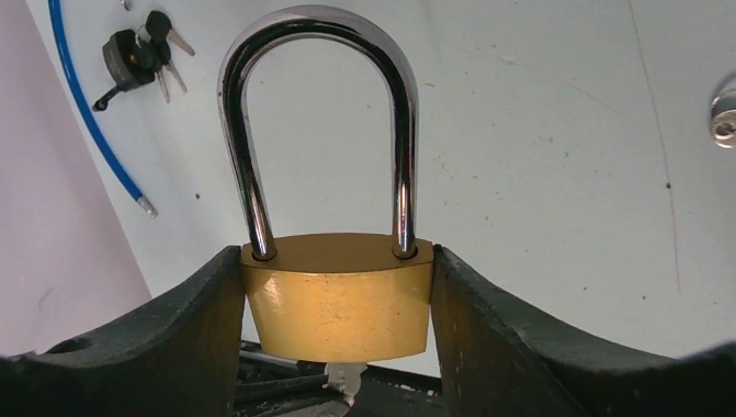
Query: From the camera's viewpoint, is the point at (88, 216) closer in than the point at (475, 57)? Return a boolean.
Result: false
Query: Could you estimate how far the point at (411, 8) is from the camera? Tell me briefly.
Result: Around 30.1 centimeters.
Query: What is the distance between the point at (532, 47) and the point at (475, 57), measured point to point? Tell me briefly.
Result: Best guess: 3.4 centimeters.
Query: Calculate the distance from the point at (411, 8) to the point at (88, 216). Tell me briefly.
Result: About 62.3 centimeters, straight-line.
